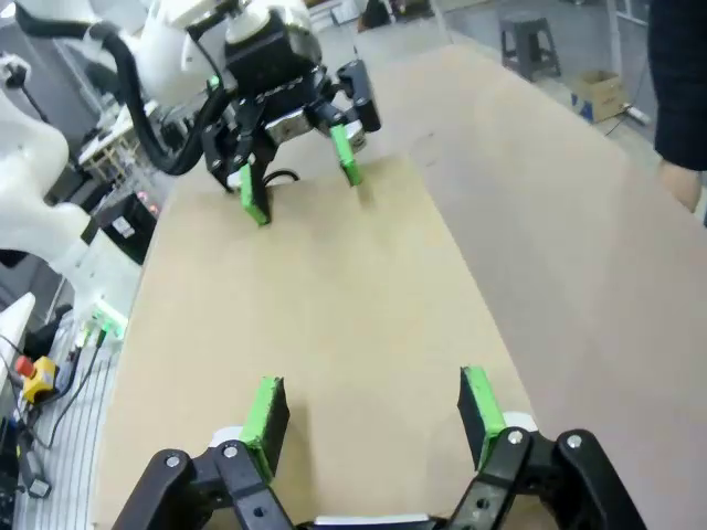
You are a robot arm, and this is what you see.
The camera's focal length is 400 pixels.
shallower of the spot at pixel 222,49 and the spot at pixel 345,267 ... the spot at pixel 345,267
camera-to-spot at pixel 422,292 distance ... 0.186 metres
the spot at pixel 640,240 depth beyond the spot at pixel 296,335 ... 0.071 metres
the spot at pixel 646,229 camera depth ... 0.263 metres
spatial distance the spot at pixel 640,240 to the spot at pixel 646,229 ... 0.016 metres
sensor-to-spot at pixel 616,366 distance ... 0.210 metres
